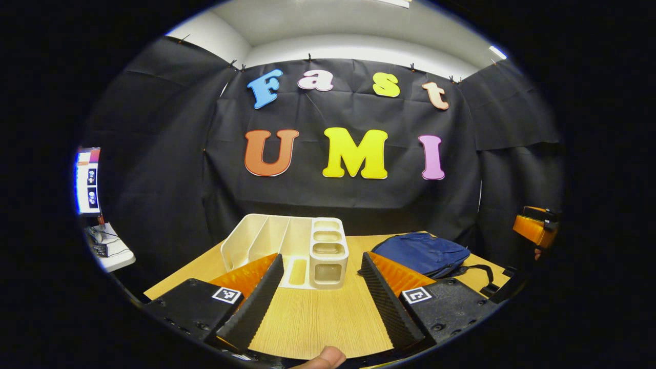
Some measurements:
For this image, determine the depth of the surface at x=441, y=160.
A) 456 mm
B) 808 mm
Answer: B)
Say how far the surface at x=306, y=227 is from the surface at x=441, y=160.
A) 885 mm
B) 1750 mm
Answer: A)
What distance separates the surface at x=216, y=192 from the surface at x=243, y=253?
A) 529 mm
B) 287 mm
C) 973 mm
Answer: A)
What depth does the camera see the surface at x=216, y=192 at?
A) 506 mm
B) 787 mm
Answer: B)
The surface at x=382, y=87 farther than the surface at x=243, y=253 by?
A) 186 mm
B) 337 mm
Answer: B)
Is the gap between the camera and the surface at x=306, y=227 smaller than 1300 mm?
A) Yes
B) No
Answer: A)
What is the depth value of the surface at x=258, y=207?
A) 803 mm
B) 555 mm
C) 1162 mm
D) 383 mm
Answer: A)
